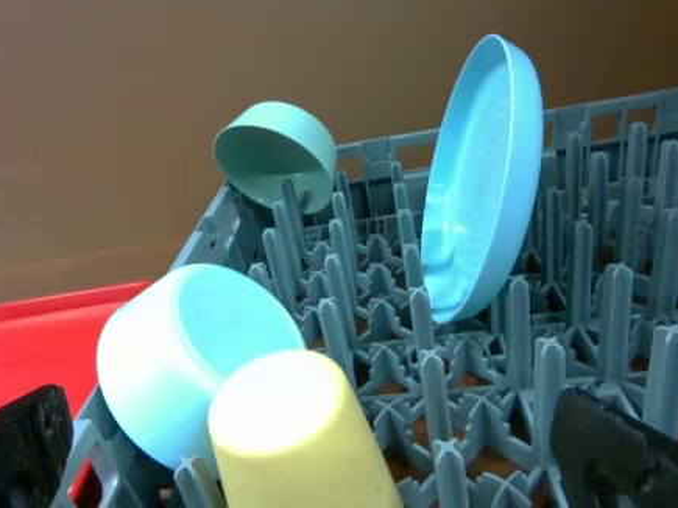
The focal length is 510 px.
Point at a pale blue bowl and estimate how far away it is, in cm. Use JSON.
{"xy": [488, 151], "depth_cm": 34.8}
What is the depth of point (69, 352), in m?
0.461
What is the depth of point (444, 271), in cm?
38.1
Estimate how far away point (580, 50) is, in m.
0.543
